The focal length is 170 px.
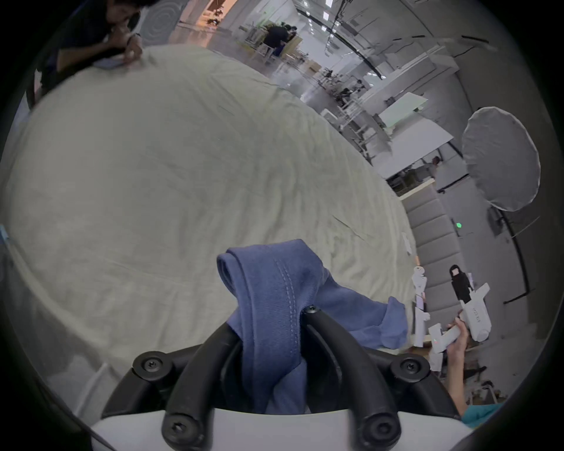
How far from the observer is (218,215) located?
0.784 feet

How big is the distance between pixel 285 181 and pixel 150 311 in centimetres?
34.1

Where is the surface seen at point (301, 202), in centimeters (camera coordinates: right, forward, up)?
(4.3, 36.9, 5.4)

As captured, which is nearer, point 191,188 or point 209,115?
point 191,188

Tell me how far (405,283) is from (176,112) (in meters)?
1.028

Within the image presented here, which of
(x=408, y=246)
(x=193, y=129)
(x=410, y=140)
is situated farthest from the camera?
(x=410, y=140)

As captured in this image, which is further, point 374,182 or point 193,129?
point 374,182

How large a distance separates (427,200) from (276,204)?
4.505ft

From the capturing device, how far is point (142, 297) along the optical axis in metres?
0.136

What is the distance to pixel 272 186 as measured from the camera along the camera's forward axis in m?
0.332

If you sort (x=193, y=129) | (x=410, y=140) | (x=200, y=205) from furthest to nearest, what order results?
(x=410, y=140)
(x=193, y=129)
(x=200, y=205)

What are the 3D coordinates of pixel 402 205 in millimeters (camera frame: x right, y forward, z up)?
(1028, 1193, 174)

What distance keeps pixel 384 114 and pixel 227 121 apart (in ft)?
15.205

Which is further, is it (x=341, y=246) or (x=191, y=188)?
(x=341, y=246)

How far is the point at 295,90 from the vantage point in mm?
2728

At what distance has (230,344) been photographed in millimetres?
59

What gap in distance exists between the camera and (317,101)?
129.65 inches

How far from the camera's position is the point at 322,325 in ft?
0.232

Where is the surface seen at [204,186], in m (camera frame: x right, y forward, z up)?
(-0.123, 0.242, 0.063)

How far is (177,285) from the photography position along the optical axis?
0.168 m

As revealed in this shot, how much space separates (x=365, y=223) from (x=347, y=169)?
10.31 inches

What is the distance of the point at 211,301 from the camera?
185 mm

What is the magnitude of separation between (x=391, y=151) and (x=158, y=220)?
3.812m
